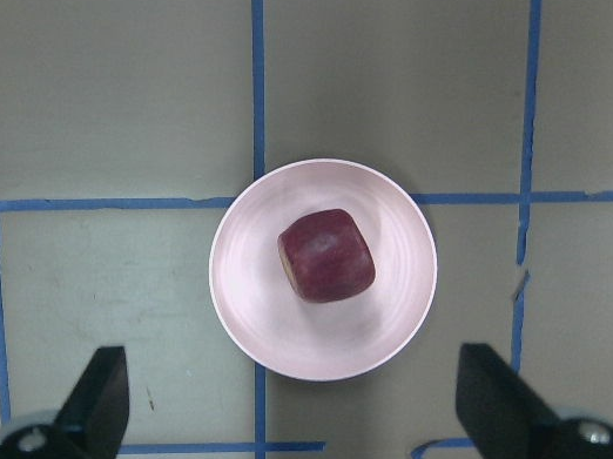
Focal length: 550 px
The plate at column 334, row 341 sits 35.5 cm from the gripper's fingertips.
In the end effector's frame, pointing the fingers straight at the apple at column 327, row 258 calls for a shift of 4.0 cm to the right and 4.0 cm down.
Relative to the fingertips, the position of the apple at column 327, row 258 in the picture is higher.
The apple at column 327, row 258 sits 26.2 cm from the gripper's fingertips.
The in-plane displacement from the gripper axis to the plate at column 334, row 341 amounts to 5.7 cm to the right and 13.6 cm down.
